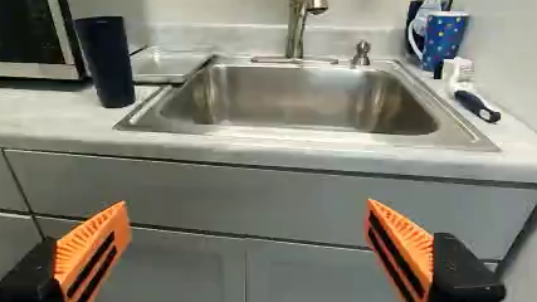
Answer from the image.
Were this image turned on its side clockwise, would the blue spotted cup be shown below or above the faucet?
Below
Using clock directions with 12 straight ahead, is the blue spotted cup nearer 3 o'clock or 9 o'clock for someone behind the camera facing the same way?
3 o'clock
